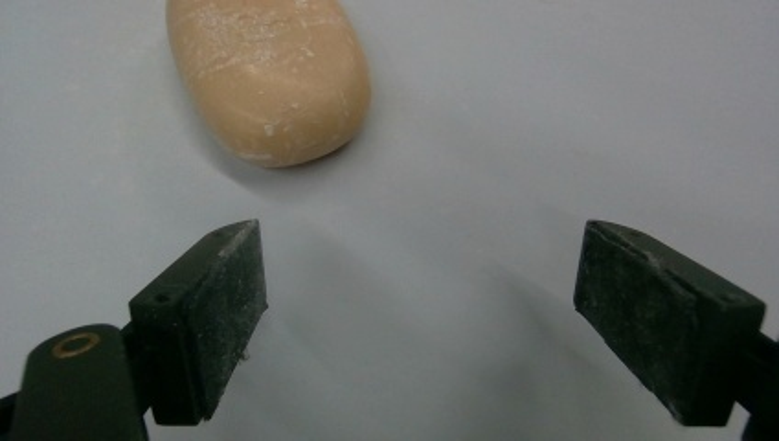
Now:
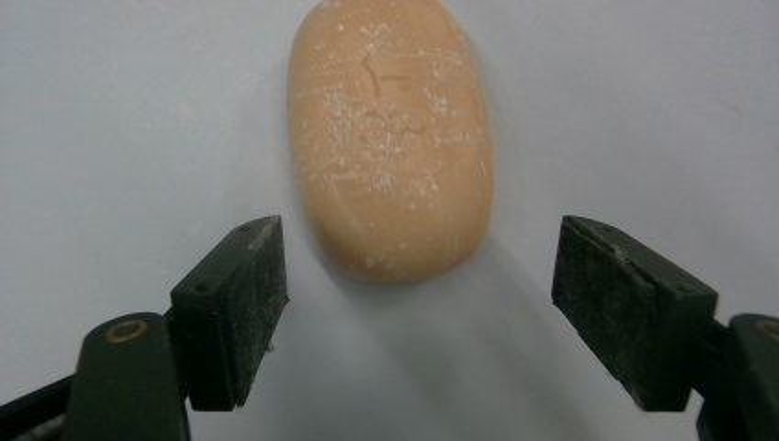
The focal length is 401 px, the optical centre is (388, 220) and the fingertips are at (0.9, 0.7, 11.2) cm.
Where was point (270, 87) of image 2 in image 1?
[156, 57]
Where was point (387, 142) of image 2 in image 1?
[261, 32]
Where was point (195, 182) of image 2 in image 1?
[92, 142]
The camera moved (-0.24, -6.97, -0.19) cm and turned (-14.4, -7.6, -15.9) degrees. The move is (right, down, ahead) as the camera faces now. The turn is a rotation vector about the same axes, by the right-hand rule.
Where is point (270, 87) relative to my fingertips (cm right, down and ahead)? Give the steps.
Same point in image 1: (156, 57)
Lens distortion: small
Without the rotation = (156, 57) rotated by (14.4, 7.6, 15.9) degrees = (262, -120)
Shift in y = -120 - 87 = -207 px
Pixels from centre = -120 - 220 = -340 px
Depth = (focal length · move down - pixels from centre · move ahead) / shift = (401 · (-6.97) - (-340) · (-0.19)) / (-207) = (-2794.97 - 64.6) / (-207) = -2859.57 / (-207) = 13.8 cm
Right of the camera = (x - centre x) · depth / focal length = (270 - 388) · 13.8 / 401 = -4.1 cm
Down from the camera = (y - centre y) · depth / focal length = (87 - 220) · 13.8 / 401 = -4.6 cm
From the fingertips = (right, down, depth) - fingertips = (-4.1, -4.6, 13.8) - (0.9, 0.7, 11.2) = (-5.0, -5.3, 2.6) cm
Would the fingertips close on that exact spot? no
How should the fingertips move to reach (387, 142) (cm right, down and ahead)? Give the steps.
Same point in image 1: (261, 32)
Lens distortion: small
Without the rotation = (261, 32) rotated by (14.4, 7.6, 15.9) degrees = (379, -129)
Shift in y = -129 - 142 = -271 px
Pixels from centre = -129 - 220 = -349 px
Depth = (focal length · move down - pixels from centre · move ahead) / shift = (401 · (-6.97) - (-349) · (-0.19)) / (-271) = (-2794.97 - 66.31) / (-271) = -2861.28 / (-271) = 10.6 cm
Right of the camera = (x - centre x) · depth / focal length = (387 - 388) · 10.6 / 401 = 0.0 cm
Down from the camera = (y - centre y) · depth / focal length = (142 - 220) · 10.6 / 401 = -2.1 cm
From the fingertips = (right, down, depth) - fingertips = (0.0, -2.1, 10.6) - (0.9, 0.7, 11.2) = (-0.9, -2.8, -0.6) cm
Would the fingertips close on that exact spot? no
